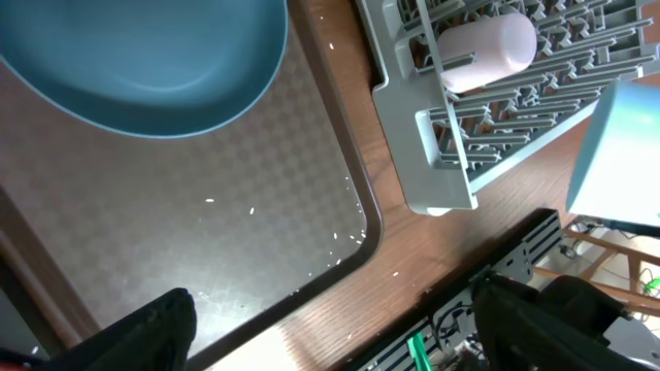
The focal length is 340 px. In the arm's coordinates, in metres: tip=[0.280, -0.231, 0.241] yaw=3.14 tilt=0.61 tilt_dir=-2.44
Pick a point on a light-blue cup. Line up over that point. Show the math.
Light-blue cup: pixel (615, 180)
Spot straight below the gripper: (206, 204)
Gap right in the picture ≈ 0.164 m
Gap up in the picture ≈ 0.032 m
Picture right, in the arm's axes = (cos(yaw), sin(yaw)) = (cos(3.14), sin(3.14)) = (-1.000, 0.002)
Picture up, in the arm's axes = (-sin(yaw), cos(yaw)) = (-0.002, -1.000)
Move = gap right × picture right + gap up × picture up = 0.164 × (-1.000, 0.002) + 0.032 × (-0.002, -1.000) = (-0.164, -0.032) m
New position = tip + move = (0.280, -0.231) + (-0.164, -0.032) = (0.116, -0.263) m
Length of the move = √((-0.164)² + (-0.032)²) = 0.167 m
Lined up before moving (within 0.02 m)? 0.167 ≥ 0.02, so no
